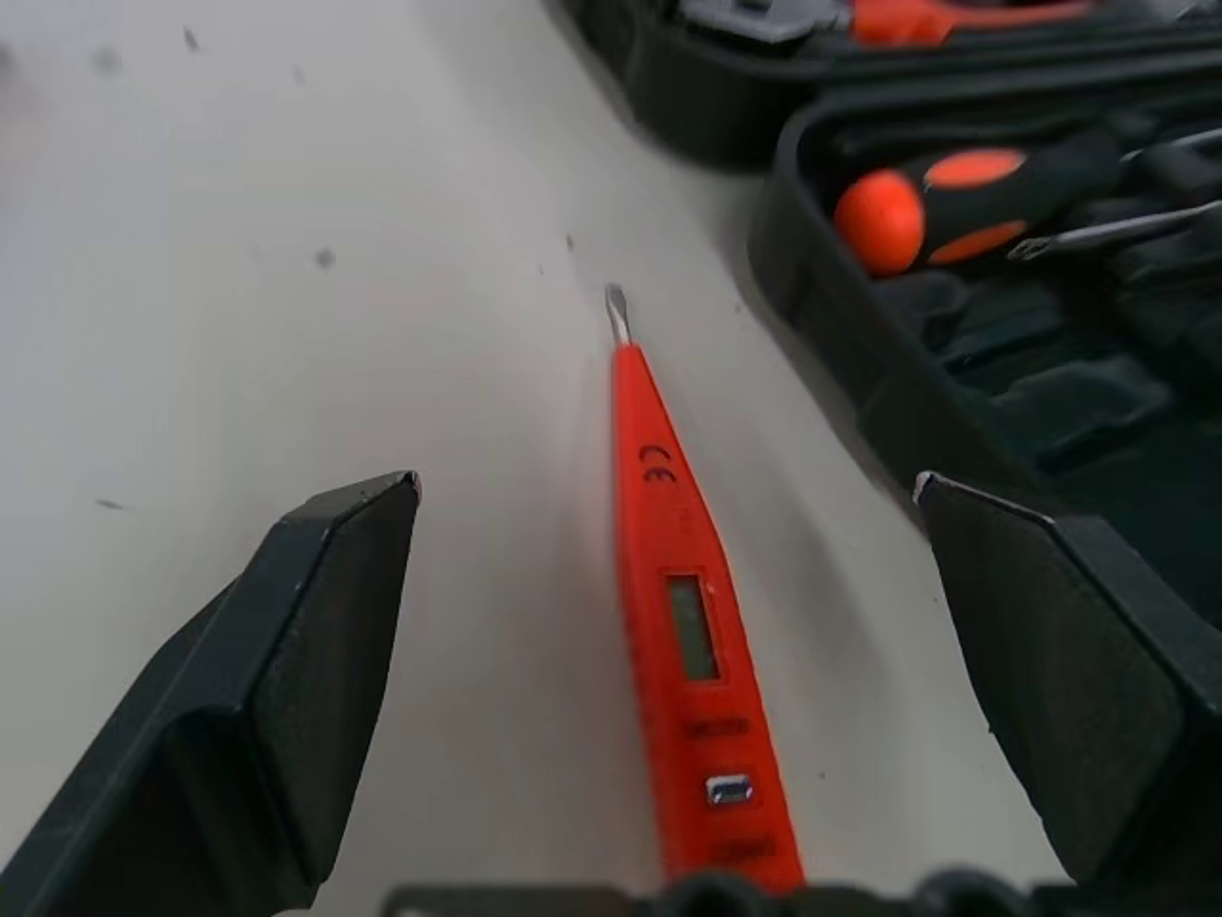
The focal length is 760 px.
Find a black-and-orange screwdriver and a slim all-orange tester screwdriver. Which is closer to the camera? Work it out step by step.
Black-and-orange screwdriver: at (944, 209), depth: about 16.7 cm
Slim all-orange tester screwdriver: at (718, 793), depth: about 10.4 cm
Depths: 10.4 < 16.7
Closer: slim all-orange tester screwdriver
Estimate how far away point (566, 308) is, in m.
0.15
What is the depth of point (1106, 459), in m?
0.16
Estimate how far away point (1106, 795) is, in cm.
6.6
